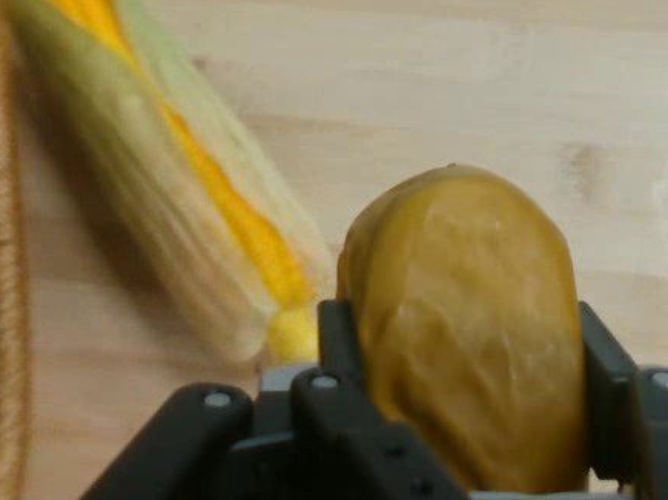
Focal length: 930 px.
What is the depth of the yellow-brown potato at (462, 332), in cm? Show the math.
True size ≈ 3.8 cm
Opposite edges: (359, 344), (579, 320)
Apparent size = √((579 − 359)² + (344 − 320)²) = 221 px
Depth = focal length × true size / apparent size = 930 × 3.8 / 221 = 16.0 cm
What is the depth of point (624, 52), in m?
0.36
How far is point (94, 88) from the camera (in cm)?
31.6
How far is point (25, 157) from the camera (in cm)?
36.1
